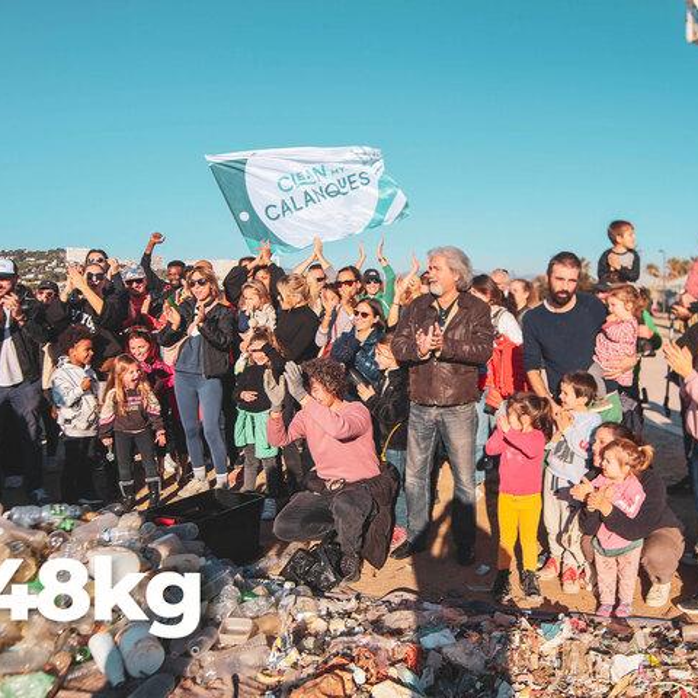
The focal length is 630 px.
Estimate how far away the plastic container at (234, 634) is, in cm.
361.9
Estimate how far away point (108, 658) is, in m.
3.28
